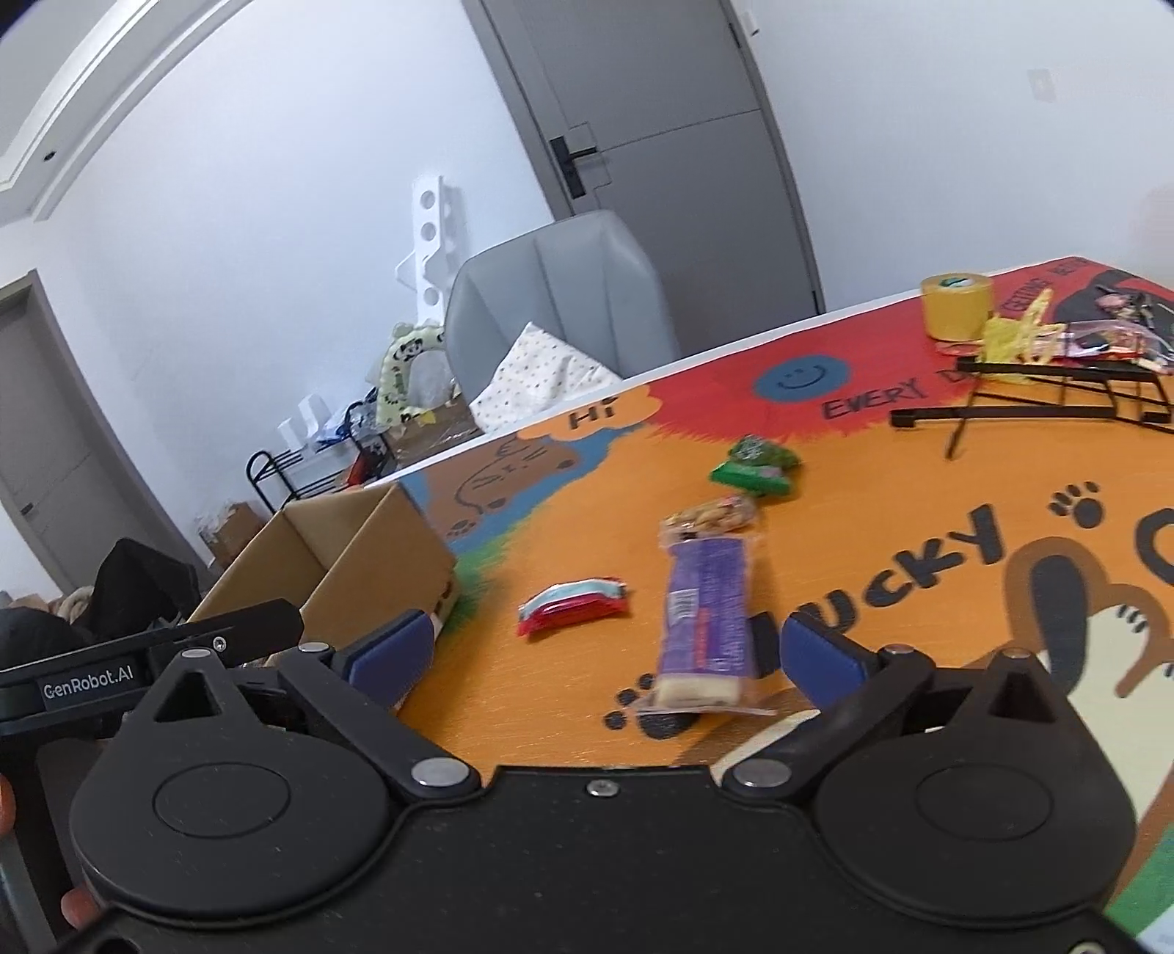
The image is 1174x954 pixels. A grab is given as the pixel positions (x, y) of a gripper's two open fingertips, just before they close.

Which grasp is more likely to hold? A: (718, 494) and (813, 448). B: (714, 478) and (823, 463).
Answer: B

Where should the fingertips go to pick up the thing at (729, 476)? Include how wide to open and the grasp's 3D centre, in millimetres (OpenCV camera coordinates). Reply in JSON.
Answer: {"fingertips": [[693, 495], [817, 481]], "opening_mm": 89, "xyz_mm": [105, 3, 372]}

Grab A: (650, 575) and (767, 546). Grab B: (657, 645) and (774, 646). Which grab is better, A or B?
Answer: B

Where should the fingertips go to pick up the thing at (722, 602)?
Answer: [[655, 646], [774, 628]]

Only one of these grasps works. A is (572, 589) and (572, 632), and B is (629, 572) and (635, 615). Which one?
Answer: A

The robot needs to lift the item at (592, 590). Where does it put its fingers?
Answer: [[511, 630], [635, 587]]

